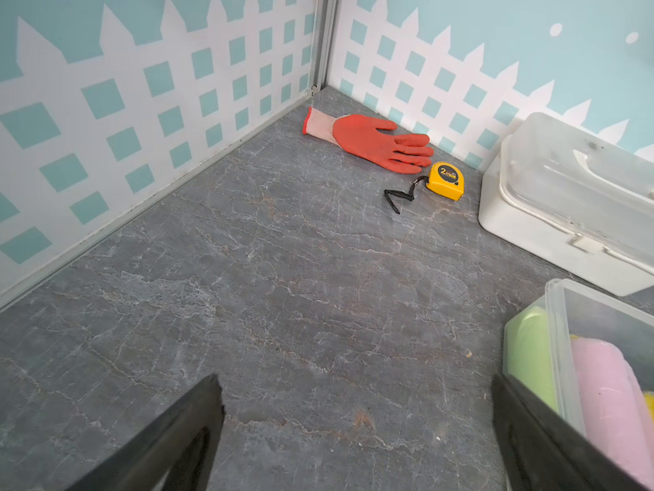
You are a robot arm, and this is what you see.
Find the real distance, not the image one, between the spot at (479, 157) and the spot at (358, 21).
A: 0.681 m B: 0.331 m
B

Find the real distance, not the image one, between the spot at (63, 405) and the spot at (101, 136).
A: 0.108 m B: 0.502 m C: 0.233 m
C

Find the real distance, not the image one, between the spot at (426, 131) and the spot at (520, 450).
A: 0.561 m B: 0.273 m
A

